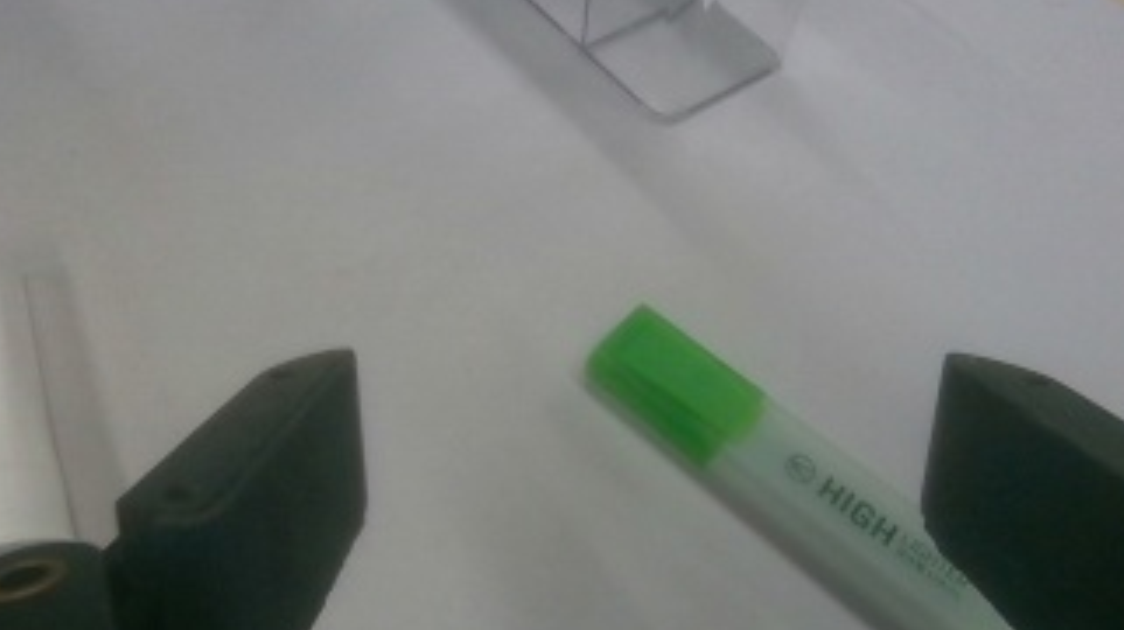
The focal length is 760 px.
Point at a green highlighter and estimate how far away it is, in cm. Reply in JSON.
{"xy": [786, 488], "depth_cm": 17.4}
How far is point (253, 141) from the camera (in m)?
0.23
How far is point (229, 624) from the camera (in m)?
0.07
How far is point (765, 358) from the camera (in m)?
0.21
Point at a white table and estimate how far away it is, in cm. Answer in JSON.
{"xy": [271, 131], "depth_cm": 23.3}
